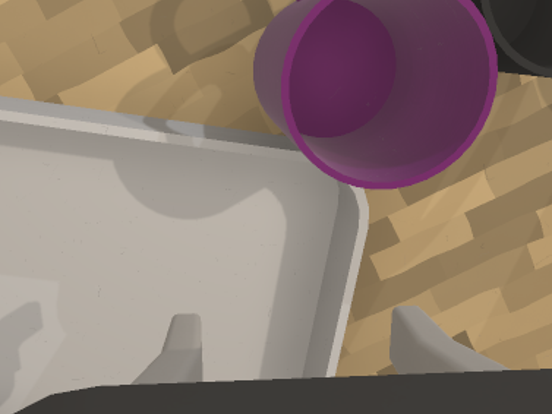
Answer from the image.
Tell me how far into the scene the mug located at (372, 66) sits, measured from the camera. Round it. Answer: 0.31m
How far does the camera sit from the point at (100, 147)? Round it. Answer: 0.30m
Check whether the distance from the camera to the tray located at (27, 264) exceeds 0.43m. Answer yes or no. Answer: no
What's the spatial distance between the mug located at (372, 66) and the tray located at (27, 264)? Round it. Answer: 0.23m
